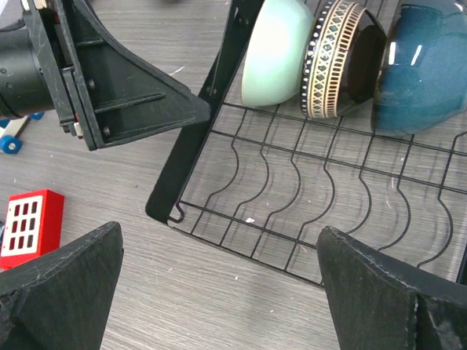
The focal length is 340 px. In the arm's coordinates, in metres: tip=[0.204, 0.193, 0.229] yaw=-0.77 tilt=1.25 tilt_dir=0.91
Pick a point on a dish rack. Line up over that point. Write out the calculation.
Dish rack: pixel (272, 174)
Going straight down, the gripper lands at: (289, 282)
Error right in the picture ≈ -0.010 m
Error up in the picture ≈ 0.115 m
Picture right, in the arm's axes = (cos(yaw), sin(yaw)) = (cos(-0.77), sin(-0.77)) = (0.718, -0.696)
Picture up, in the arm's axes = (-sin(yaw), cos(yaw)) = (0.696, 0.718)
Move = error right * picture right + error up * picture up = -0.010 * (0.718, -0.696) + 0.115 * (0.696, 0.718) = (0.073, 0.090) m
Target = tip + move = (0.204, 0.193) + (0.073, 0.090) = (0.277, 0.283) m
Length of the move = sqrt(0.073^2 + 0.090^2) = 0.116 m
Already lined up (within 0.02 m)? 0.116 >= 0.02, so no
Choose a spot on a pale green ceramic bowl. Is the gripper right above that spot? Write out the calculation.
Pale green ceramic bowl: pixel (284, 23)
Going straight down, the gripper lands at: (289, 282)
Error right in the picture ≈ 0.026 m
Error up in the picture ≈ 0.209 m
Picture right, in the arm's axes = (cos(yaw), sin(yaw)) = (cos(-0.77), sin(-0.77)) = (0.718, -0.696)
Picture up, in the arm's axes = (-sin(yaw), cos(yaw)) = (0.696, 0.718)
Move = error right * picture right + error up * picture up = 0.026 * (0.718, -0.696) + 0.209 * (0.696, 0.718) = (0.164, 0.132) m
Target = tip + move = (0.204, 0.193) + (0.164, 0.132) = (0.368, 0.325) m
Length of the move = sqrt(0.164^2 + 0.132^2) = 0.211 m
Lined up (within 0.02 m)? 0.211 >= 0.02, so no
